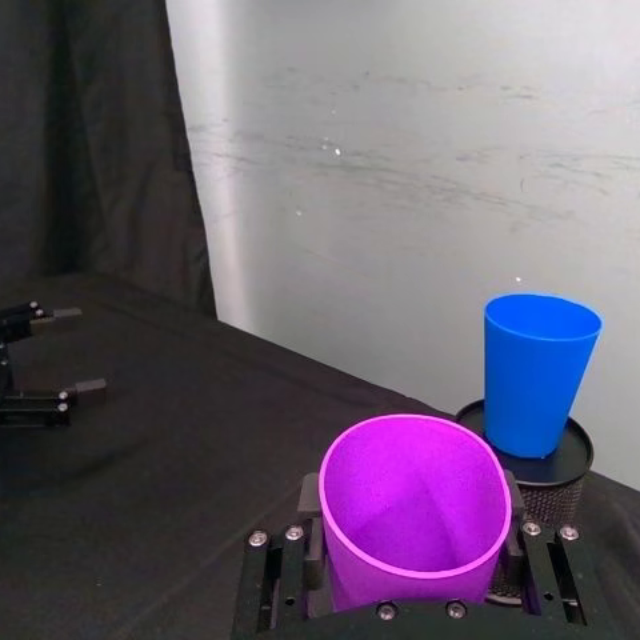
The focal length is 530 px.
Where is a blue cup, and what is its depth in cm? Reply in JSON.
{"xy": [538, 363], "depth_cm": 27.0}
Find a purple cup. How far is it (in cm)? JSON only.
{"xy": [414, 490], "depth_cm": 17.0}
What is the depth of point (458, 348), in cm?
83.7
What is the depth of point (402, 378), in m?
0.93
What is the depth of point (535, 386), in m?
0.28
